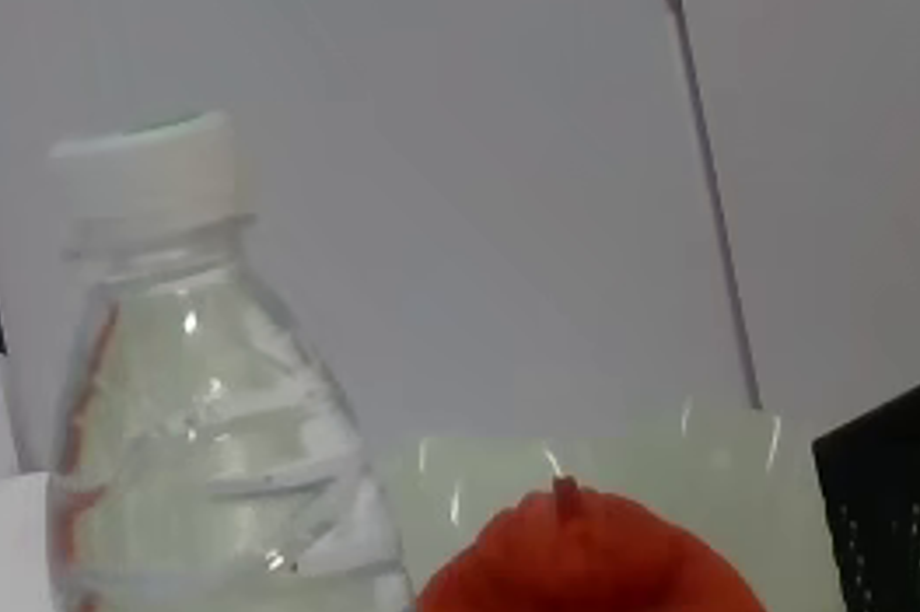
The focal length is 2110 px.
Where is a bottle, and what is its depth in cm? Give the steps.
Location: (222, 533)
Edges: (51, 552), (378, 491)
Size in pixels = √((378 − 51)² + (552 − 491)²) = 333 px
Actual size ≈ 5.4 cm
Depth = focal length × actual size ÷ size in pixels = 2110 × 5.4 ÷ 333 = 34.2 cm
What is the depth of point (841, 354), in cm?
59.9
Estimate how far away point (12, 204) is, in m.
0.916
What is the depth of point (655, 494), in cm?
57.0
